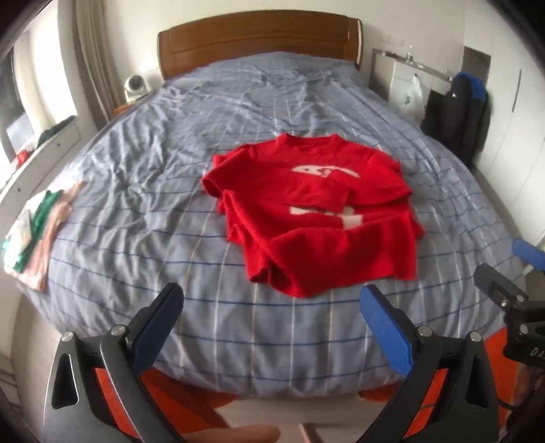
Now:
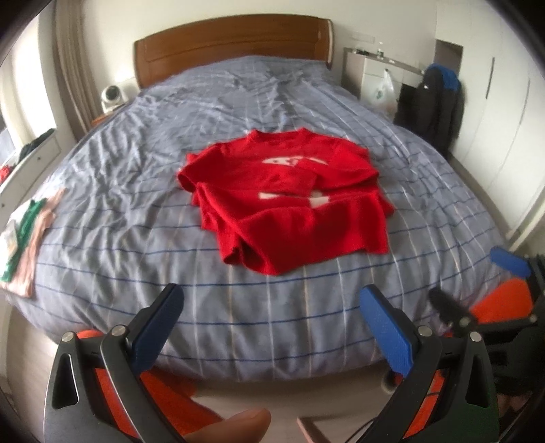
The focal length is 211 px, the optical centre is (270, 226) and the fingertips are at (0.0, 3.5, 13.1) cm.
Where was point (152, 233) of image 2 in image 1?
[173, 240]
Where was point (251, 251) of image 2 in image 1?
[280, 273]
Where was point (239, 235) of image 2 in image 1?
[268, 256]
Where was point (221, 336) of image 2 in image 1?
[241, 354]
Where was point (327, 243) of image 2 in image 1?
[357, 268]
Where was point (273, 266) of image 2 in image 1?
[300, 289]
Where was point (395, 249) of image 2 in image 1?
[421, 276]
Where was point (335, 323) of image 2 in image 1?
[356, 349]
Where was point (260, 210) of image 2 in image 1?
[291, 229]
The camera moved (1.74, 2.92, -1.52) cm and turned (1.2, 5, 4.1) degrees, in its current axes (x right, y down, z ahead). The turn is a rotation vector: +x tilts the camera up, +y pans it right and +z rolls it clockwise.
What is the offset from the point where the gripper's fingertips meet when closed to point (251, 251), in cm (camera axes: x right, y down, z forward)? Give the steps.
Same point in image 1: (280, 273)
Lens distortion: small
Corrected for the turn = (280, 273) rotated by (-1.2, -5, -4.1) degrees = (265, 277)
Shift in y = 277 − 251 = 26 px
Pixels from centre = 277 − 226 = 51 px
Depth = (focal length × move down − pixels from centre × move ahead) / shift = (211 × 2.92 − 51 × (-1.52)) / 26 = (616.12 − (-77.52)) / 26 = 693.64 / 26 = 26.7 cm
Right of the camera = (x − centre x) × depth / focal length = (251 − 270) × 26.7 / 211 = -2.4 cm
Down from the camera = (y − centre y) × depth / focal length = (251 − 226) × 26.7 / 211 = 3.2 cm
Offset = (right, down, depth) − fingertips = (-2.4, 3.2, 26.7) − (0.0, 3.5, 13.1) = (-2.4, -0.3, 13.6) cm
Between the fingers? no
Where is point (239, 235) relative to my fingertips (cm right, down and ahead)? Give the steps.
Same point in image 1: (268, 256)
Lens distortion: small
Corrected for the turn = (268, 256) rotated by (-1.2, -5, -4.1) degrees = (252, 261)
Shift in y = 261 − 235 = 26 px
Pixels from centre = 261 − 226 = 35 px
Depth = (focal length × move down − pixels from centre × move ahead) / shift = (211 × 2.92 − 35 × (-1.52)) / 26 = (616.12 − (-53.2)) / 26 = 669.32 / 26 = 25.7 cm
Right of the camera = (x − centre x) × depth / focal length = (239 − 270) × 25.7 / 211 = -3.8 cm
Down from the camera = (y − centre y) × depth / focal length = (235 − 226) × 25.7 / 211 = 1.1 cm
Offset = (right, down, depth) − fingertips = (-3.8, 1.1, 25.7) − (0.0, 3.5, 13.1) = (-3.8, -2.4, 12.6) cm
Between the fingers? no
